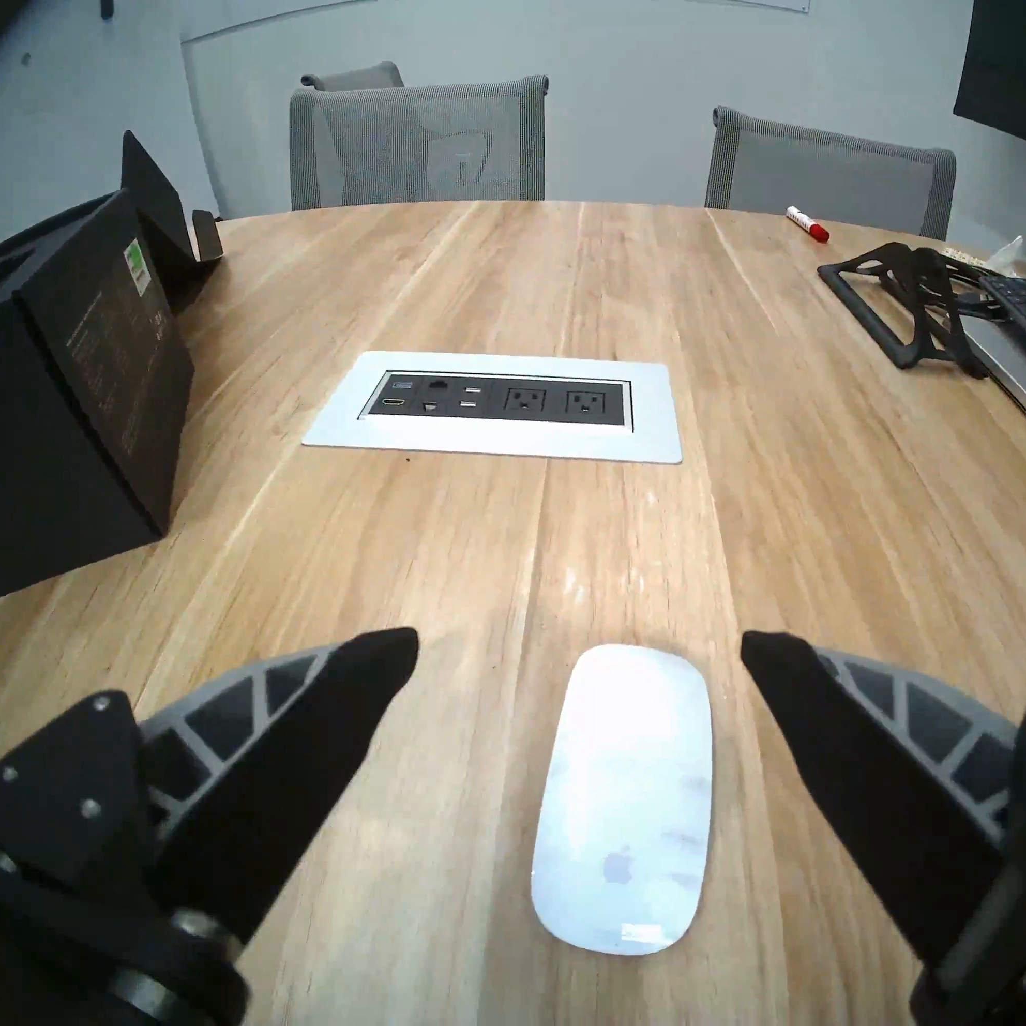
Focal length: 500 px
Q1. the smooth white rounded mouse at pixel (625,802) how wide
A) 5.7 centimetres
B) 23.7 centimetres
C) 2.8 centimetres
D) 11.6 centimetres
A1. A

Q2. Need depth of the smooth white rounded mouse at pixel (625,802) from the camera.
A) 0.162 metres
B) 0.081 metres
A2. A

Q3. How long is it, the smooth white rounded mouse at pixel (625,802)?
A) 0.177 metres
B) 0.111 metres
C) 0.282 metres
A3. B

